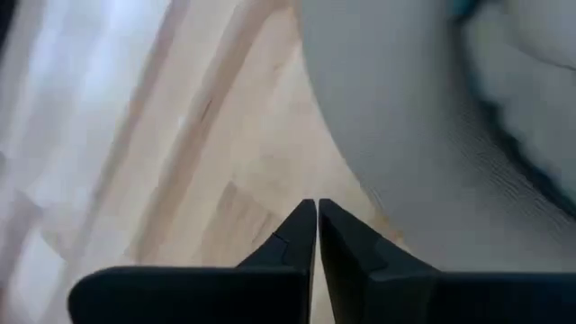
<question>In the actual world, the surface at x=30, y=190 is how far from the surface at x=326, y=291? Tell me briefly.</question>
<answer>It's about 0.250 m.</answer>
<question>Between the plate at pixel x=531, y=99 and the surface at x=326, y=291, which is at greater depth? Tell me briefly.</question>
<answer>The surface at x=326, y=291, I'd say.</answer>
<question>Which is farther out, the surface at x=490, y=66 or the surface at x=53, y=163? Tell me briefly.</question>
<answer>That's the surface at x=53, y=163.</answer>
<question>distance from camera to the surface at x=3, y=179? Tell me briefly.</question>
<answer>Roughly 0.248 m.</answer>
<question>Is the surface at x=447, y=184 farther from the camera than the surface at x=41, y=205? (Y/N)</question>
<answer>N</answer>
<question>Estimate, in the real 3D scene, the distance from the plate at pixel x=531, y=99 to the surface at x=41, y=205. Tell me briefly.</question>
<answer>About 0.318 m, straight-line.</answer>
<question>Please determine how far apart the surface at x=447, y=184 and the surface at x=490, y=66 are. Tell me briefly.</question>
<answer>I'd say 0.050 m.</answer>
